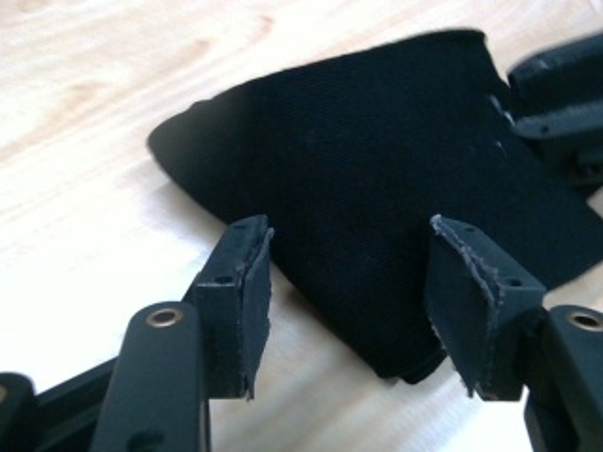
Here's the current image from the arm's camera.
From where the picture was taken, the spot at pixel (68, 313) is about 4.3 inches away.
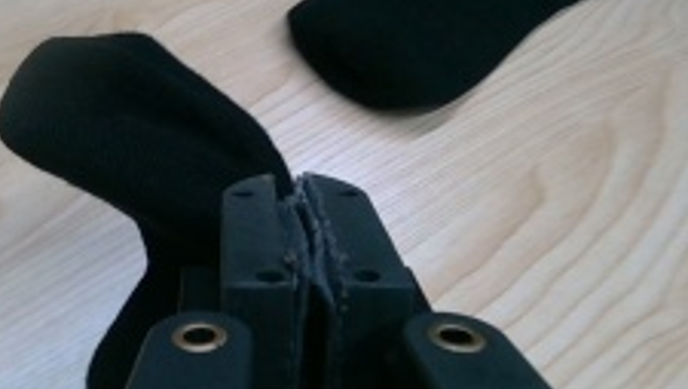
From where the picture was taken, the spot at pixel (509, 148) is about 11.3 inches away.
